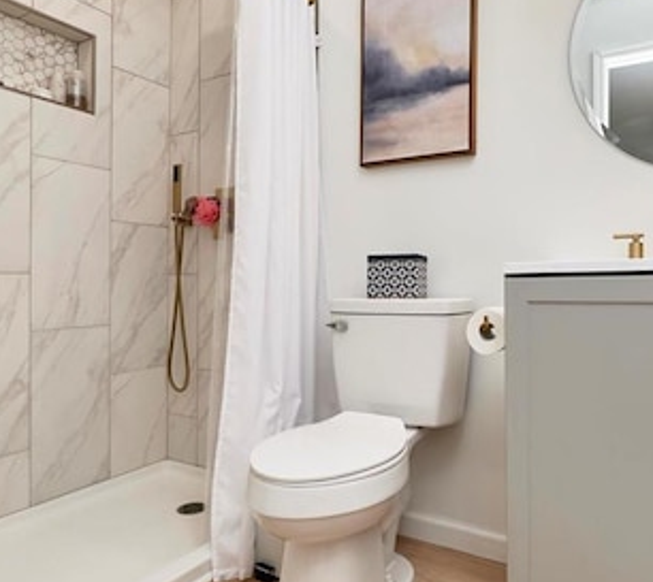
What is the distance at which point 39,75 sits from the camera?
6.65ft

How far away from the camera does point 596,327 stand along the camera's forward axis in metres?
1.01

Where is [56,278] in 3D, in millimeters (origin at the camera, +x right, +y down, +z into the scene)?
(-951, -52, 2008)

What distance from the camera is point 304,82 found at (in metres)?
1.82

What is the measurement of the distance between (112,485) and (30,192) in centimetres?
112

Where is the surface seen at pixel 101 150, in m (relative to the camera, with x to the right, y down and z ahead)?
(-0.85, -0.55, 2.12)

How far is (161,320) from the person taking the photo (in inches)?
93.5

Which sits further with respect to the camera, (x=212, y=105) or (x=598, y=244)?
(x=212, y=105)

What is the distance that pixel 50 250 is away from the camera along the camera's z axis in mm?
1985

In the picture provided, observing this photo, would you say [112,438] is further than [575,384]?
Yes

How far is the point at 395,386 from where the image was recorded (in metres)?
1.55

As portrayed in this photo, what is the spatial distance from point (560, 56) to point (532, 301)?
0.85 metres

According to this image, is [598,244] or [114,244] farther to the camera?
[114,244]

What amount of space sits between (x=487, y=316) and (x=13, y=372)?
61.5 inches

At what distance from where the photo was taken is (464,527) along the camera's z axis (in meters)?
1.68

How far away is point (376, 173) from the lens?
6.03 ft

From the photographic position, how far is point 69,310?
6.72 feet

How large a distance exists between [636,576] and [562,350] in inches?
17.1

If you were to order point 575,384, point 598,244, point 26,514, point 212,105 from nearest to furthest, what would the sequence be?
1. point 575,384
2. point 598,244
3. point 26,514
4. point 212,105

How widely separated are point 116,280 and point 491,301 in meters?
1.46

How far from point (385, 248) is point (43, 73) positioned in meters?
1.42

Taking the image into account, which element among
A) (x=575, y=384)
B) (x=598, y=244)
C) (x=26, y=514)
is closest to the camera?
(x=575, y=384)

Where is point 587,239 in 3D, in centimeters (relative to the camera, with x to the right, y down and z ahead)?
(74, -15, 145)
